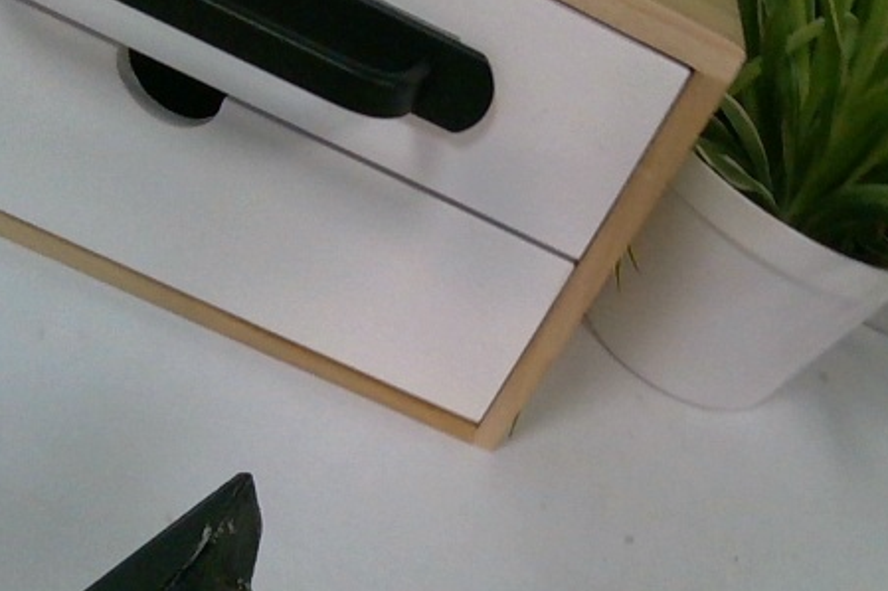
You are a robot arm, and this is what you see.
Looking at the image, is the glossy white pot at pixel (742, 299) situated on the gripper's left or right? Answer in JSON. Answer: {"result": "right"}
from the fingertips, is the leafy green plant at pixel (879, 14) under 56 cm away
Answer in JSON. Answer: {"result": true}
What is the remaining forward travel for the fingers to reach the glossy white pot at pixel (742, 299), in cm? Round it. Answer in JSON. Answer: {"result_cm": 26}
